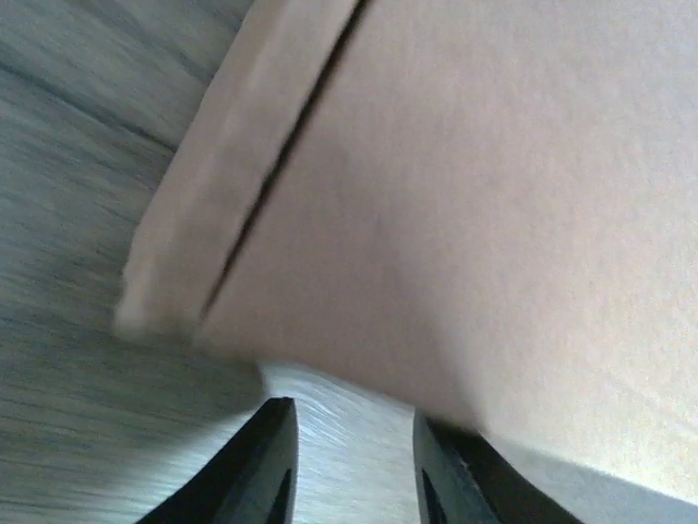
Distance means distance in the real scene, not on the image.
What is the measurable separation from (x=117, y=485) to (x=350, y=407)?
0.056 metres

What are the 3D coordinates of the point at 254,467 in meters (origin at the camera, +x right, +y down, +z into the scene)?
(-0.015, 0.031, 0.065)

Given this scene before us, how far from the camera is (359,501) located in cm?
12.3

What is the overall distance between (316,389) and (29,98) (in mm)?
84

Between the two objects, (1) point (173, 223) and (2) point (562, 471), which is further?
(2) point (562, 471)

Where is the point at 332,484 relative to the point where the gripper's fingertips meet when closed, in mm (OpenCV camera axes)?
(-6, 26, 22)

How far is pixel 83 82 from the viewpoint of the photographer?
0.074 m

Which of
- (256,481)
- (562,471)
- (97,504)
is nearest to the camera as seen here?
(256,481)

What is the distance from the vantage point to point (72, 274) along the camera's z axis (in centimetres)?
7.9

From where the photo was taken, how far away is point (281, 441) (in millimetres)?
82

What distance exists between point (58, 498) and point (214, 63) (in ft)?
0.303

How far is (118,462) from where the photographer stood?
0.294 feet

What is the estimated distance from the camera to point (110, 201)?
0.261ft

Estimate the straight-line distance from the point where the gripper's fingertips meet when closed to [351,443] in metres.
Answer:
0.027

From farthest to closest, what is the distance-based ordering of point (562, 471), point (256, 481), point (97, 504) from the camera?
1. point (562, 471)
2. point (97, 504)
3. point (256, 481)

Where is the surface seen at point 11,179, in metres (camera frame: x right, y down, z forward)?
(-0.058, -0.015, 0.072)

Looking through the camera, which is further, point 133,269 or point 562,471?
point 562,471

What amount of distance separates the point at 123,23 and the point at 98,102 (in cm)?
1.5

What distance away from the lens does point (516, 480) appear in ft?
0.190

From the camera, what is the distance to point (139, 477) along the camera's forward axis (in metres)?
0.092

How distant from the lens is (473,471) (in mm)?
61

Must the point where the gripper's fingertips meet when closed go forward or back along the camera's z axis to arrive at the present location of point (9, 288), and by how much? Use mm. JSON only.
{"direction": "back", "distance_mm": 20}

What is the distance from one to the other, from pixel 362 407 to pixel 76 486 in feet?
0.219

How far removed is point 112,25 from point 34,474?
0.086 metres

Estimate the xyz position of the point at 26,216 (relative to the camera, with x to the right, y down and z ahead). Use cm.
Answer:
(-5.7, -0.9, 7.4)

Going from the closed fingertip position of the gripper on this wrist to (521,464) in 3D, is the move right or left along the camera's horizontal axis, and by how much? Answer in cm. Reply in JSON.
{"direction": "right", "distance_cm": 6.2}

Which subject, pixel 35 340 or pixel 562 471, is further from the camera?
pixel 562 471
